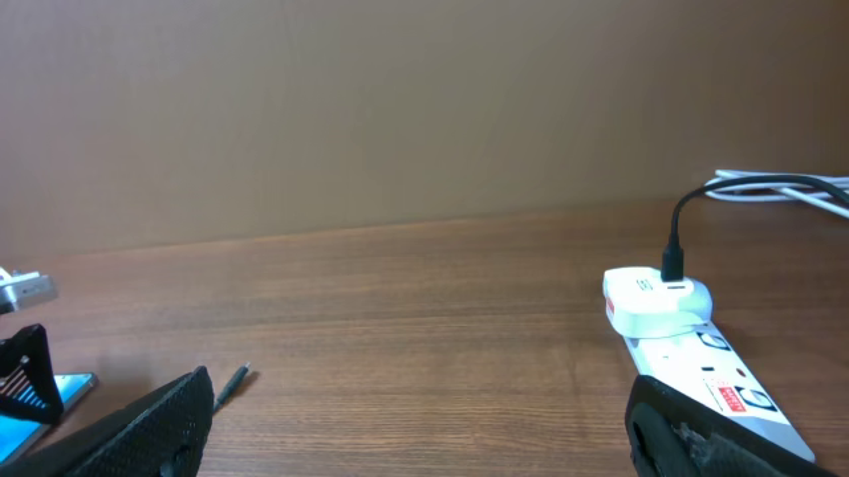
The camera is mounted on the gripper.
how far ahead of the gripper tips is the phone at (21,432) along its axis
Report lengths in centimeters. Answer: 17.6 cm more.
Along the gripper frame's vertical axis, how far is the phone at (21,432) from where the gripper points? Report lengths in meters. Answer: Move the gripper 0.219 m down.
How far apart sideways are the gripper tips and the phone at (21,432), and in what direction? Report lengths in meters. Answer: 0.326 m to the left.
